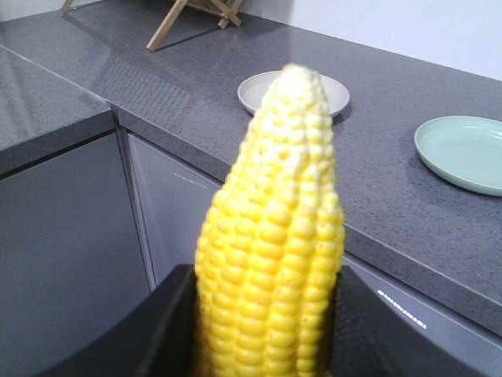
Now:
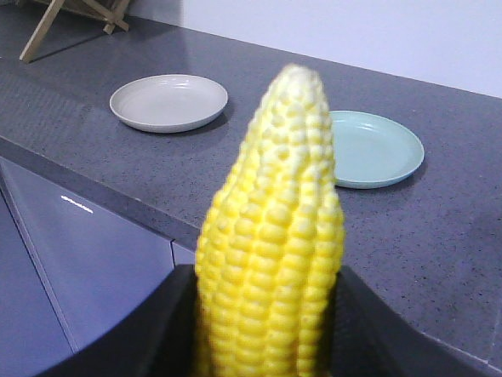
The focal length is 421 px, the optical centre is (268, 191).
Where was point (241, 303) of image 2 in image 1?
moved
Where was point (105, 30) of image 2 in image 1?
[219, 24]
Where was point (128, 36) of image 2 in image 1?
[240, 31]
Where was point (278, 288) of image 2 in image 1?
moved
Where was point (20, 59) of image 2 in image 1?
[147, 47]
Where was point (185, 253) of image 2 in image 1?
hidden
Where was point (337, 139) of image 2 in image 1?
[463, 145]
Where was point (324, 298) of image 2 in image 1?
moved
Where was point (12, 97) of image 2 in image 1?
[144, 82]
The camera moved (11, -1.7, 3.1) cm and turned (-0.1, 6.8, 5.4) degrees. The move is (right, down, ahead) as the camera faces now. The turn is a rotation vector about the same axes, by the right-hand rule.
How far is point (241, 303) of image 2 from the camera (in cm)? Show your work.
In image 1: it moved, so can't triangulate
Depth by eye ~ 9.9 cm
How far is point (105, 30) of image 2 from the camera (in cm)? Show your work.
In image 1: (219, 24)
Lens distortion: small
Corrected for the turn = (219, 24) rotated by (0.1, -6.8, -5.4) degrees = (151, 27)
Shift in x = 151 - 105 = 46 px
Pixels from centre = 151 - 268 = -117 px
Depth = (focal length * move right - pixels from centre * move ahead) / shift = (421 * 11 - (-117) * 3.1) / 46 = (4631 - (-362.7)) / 46 = 4993.7 / 46 = 108.6 cm
